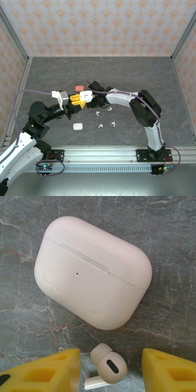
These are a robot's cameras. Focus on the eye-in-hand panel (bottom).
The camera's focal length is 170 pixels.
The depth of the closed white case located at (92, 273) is 0.08 m.
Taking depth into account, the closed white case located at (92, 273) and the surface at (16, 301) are 0.08 m apart.
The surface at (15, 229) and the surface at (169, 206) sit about 0.10 m from each other.
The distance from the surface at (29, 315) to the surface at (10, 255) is 0.04 m.
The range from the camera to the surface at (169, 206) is 0.08 m.
